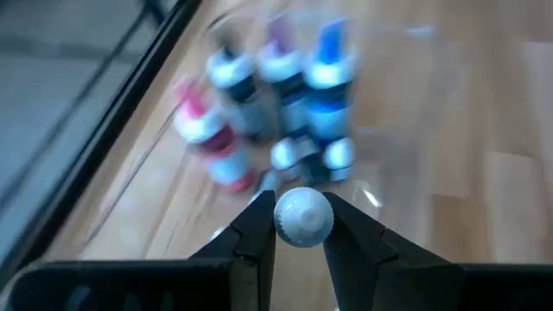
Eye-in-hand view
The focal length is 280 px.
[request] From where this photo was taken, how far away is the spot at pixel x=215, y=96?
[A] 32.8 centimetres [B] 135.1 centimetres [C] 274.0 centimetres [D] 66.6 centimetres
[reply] A
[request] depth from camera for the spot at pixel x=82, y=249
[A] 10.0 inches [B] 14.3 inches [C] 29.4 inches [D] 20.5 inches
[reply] A
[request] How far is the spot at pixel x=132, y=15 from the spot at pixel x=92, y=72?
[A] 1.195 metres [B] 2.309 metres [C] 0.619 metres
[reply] C
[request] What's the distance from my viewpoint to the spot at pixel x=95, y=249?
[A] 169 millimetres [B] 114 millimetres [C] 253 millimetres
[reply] C
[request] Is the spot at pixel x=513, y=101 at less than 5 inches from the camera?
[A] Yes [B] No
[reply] B
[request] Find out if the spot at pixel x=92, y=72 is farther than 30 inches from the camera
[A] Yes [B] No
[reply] A
